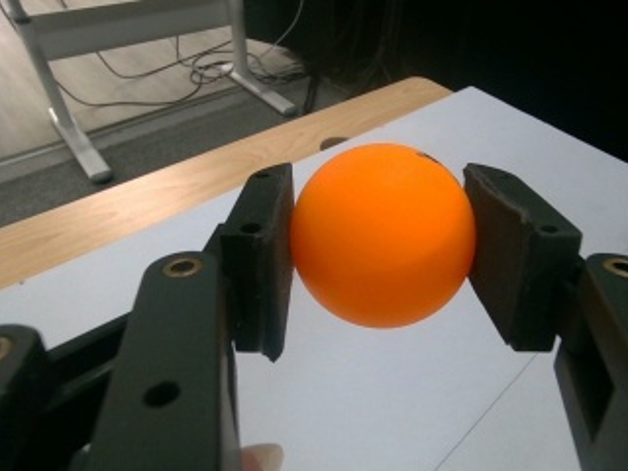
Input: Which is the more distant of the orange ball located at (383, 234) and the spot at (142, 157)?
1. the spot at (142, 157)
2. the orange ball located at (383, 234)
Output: 1
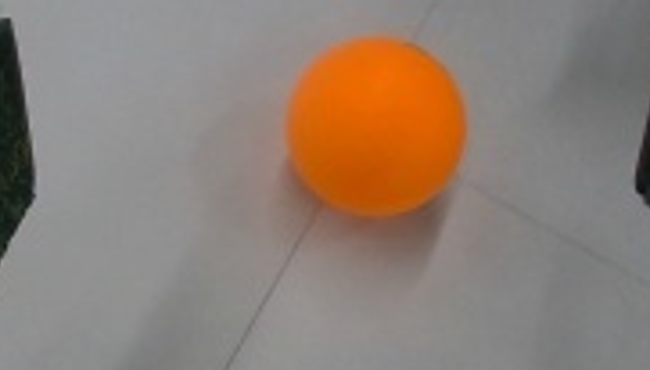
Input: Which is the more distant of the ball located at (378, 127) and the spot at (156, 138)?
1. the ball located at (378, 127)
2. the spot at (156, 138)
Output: 2
